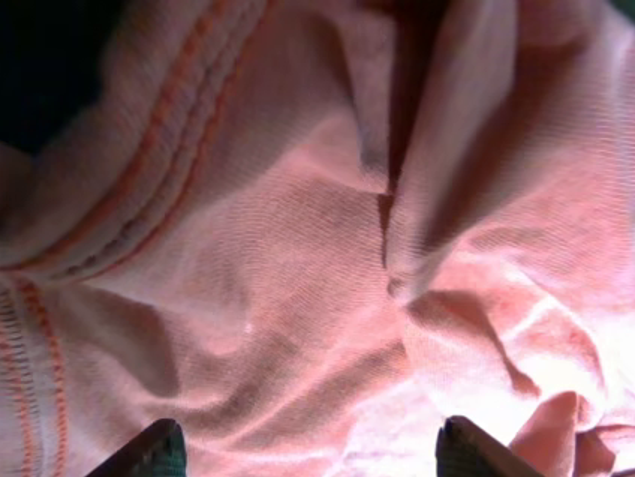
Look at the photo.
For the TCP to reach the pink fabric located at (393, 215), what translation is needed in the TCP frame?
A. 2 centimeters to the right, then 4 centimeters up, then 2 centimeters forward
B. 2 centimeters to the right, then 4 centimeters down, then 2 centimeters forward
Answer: A
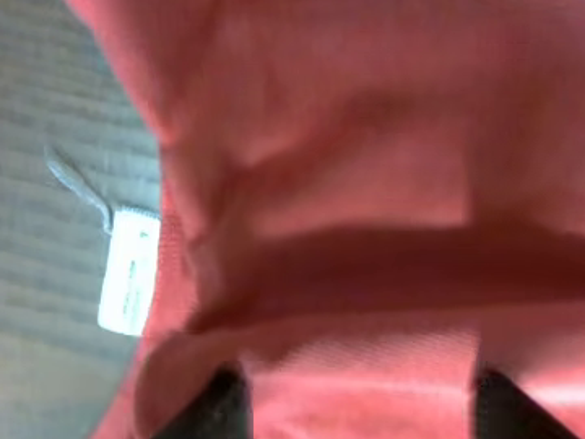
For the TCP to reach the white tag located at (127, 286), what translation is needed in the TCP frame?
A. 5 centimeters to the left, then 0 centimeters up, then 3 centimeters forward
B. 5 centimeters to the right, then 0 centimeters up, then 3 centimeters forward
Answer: A
